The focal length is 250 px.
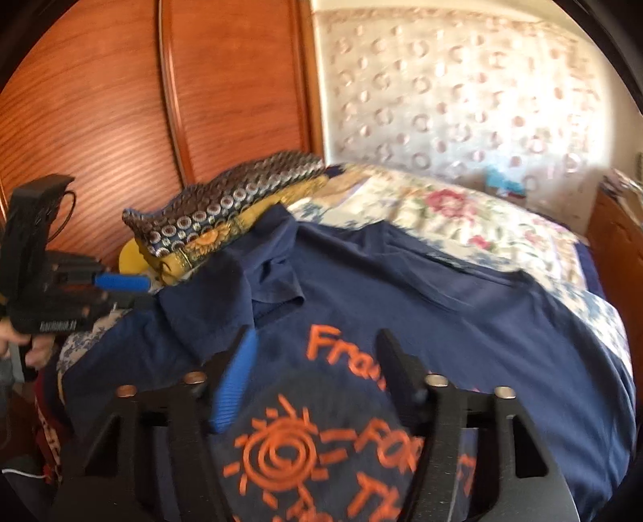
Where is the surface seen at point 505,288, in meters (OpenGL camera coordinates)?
(0.208, -0.024, -0.211)

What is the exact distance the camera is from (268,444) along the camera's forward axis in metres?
0.13

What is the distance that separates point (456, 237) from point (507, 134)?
1.27 m

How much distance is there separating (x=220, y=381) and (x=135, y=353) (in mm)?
182

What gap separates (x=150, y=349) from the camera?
0.19 m

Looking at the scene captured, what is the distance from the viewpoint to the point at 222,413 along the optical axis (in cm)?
6.5

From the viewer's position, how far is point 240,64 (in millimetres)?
691

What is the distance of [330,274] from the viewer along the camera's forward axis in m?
0.25

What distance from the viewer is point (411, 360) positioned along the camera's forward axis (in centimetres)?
8.3

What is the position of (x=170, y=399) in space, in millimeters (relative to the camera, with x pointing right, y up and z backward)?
(-45, -42, -60)

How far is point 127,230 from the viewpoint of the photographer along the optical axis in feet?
2.04

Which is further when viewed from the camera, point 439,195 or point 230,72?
point 439,195

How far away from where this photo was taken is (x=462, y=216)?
0.87m

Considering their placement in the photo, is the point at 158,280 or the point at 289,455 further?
the point at 158,280

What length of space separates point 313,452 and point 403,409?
8.9 centimetres

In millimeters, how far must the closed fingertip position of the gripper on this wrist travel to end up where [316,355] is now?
61

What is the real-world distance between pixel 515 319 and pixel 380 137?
1.99 m

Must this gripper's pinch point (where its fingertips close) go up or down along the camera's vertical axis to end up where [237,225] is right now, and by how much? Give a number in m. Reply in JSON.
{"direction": "up", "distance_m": 0.087}

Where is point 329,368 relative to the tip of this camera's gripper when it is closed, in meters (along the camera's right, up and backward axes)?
(0.010, -0.038, -0.043)

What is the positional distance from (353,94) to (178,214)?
2016mm

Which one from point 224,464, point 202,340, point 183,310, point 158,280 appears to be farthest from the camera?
point 158,280

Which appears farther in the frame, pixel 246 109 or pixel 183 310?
pixel 246 109

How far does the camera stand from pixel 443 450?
0.138 ft

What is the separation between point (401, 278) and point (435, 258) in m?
0.06

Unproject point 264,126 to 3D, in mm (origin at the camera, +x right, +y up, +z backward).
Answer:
(-211, 599, -927)

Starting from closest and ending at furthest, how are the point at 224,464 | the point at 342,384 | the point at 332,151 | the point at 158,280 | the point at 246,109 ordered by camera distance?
the point at 224,464 → the point at 342,384 → the point at 158,280 → the point at 246,109 → the point at 332,151

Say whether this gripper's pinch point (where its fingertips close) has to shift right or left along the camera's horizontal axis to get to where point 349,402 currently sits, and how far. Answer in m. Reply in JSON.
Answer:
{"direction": "right", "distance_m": 0.022}
